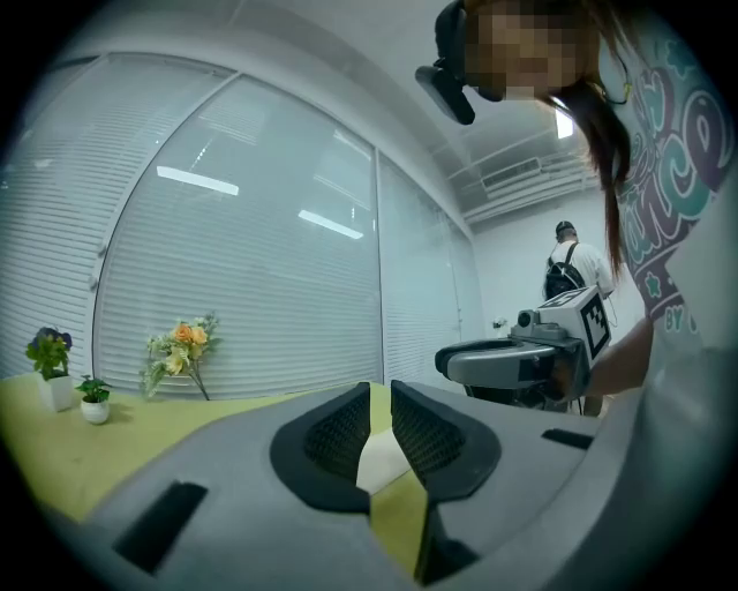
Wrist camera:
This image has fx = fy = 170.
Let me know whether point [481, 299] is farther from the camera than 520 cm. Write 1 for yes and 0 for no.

0

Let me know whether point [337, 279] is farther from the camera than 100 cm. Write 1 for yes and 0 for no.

0

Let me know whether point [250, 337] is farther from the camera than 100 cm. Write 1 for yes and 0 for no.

0

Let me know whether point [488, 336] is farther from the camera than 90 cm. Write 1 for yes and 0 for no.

1

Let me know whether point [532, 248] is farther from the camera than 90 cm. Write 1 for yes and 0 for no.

1

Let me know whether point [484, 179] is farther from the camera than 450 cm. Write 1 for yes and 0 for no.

0

